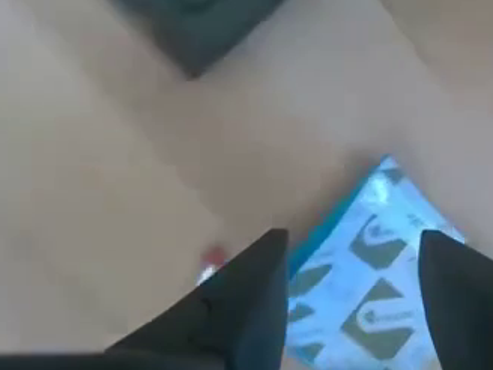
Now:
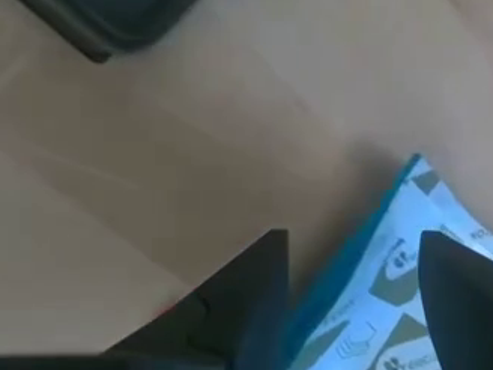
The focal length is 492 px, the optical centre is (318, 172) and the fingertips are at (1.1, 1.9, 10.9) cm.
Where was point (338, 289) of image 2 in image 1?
[321, 238]
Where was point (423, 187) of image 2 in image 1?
[391, 179]
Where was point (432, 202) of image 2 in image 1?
[398, 190]
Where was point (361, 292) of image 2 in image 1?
[341, 246]
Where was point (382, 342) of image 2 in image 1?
[362, 295]
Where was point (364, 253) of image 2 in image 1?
[340, 214]
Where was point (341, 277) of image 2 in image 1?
[326, 229]
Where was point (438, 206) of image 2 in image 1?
[403, 193]
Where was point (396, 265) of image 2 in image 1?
[371, 234]
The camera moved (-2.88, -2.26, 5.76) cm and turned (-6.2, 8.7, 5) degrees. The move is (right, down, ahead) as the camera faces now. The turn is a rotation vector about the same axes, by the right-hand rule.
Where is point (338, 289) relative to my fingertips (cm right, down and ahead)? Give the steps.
In image 1: (321, 238)
Lens distortion: small
Corrected for the turn = (321, 238) rotated by (6.2, -8.7, -5) degrees = (250, 187)
Shift in y = 187 - 289 = -102 px
Pixels from centre = 187 - 172 = 15 px
Depth = (focal length × move down - pixels from centre × move ahead) / shift = (492 × (-2.26) - 15 × 5.76) / (-102) = (-1111.92 - 86.4) / (-102) = -1198.32 / (-102) = 11.7 cm
Right of the camera = (x - centre x) × depth / focal length = (338 - 318) × 11.7 / 492 = 0.5 cm
Down from the camera = (y - centre y) × depth / focal length = (289 - 172) × 11.7 / 492 = 2.8 cm
From the fingertips = (right, down, depth) - fingertips = (0.5, 2.8, 11.7) - (1.1, 1.9, 10.9) = (-0.6, 0.9, 0.8) cm
Between the fingers? maybe
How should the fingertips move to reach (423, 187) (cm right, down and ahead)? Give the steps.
In image 1: (391, 179)
Lens distortion: small
Corrected for the turn = (391, 179) rotated by (6.2, -8.7, -5) degrees = (314, 123)
Shift in x = 314 - 423 = -109 px
Pixels from centre = 314 - 318 = -4 px
Depth = (focal length × move right - pixels from centre × move ahead) / shift = (492 × (-2.88) - (-4) × 5.76) / (-109) = (-1416.96 - (-23.04)) / (-109) = -1393.92 / (-109) = 12.8 cm
Right of the camera = (x - centre x) × depth / focal length = (423 - 318) × 12.8 / 492 = 2.7 cm
Down from the camera = (y - centre y) × depth / focal length = (187 - 172) × 12.8 / 492 = 0.4 cm
From the fingertips = (right, down, depth) - fingertips = (2.7, 0.4, 12.8) - (1.1, 1.9, 10.9) = (1.6, -1.5, 1.9) cm
Between the fingers? no
